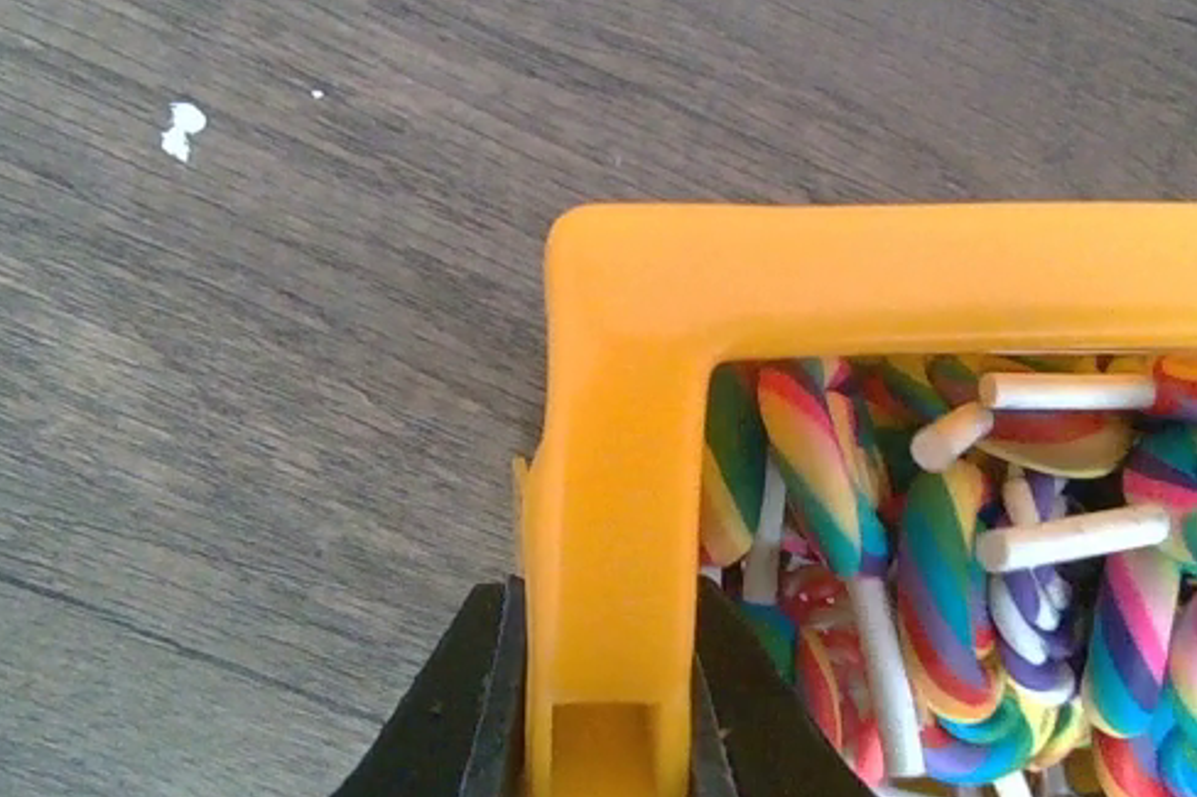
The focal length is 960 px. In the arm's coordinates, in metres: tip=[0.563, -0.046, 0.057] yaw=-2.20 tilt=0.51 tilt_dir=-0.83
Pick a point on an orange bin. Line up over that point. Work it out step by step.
Orange bin: pixel (663, 290)
Spot straight below the gripper: (565, 546)
Gap right in the picture: about 0.001 m
Gap up in the picture: about 0.032 m
Picture right, in the arm's axes = (cos(yaw), sin(yaw)) = (cos(-2.20), sin(-2.20)) = (-0.589, -0.808)
Picture up, in the arm's axes = (-sin(yaw), cos(yaw)) = (0.808, -0.589)
Move = gap right * picture right + gap up * picture up = 0.001 * (-0.589, -0.808) + 0.032 * (0.808, -0.589) = (0.025, -0.020) m
Goal = tip + move = (0.563, -0.046) + (0.025, -0.020) = (0.588, -0.066) m
Length of the move = sqrt(0.025^2 + (-0.020)^2) = 0.032 m
Lined up to begin with (within 0.02 m)? 0.032 >= 0.02, so no
